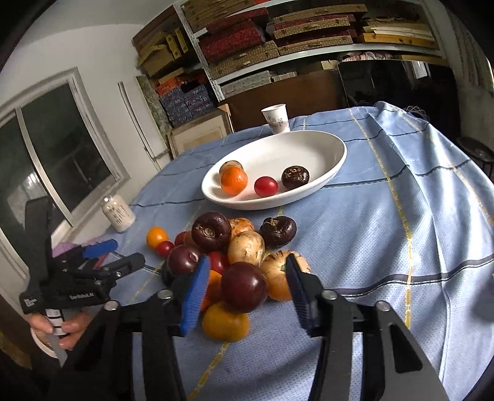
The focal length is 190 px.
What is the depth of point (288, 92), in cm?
111.7
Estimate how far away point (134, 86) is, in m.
1.20
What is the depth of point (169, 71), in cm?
133.8
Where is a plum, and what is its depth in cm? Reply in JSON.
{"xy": [244, 287], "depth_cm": 11.9}
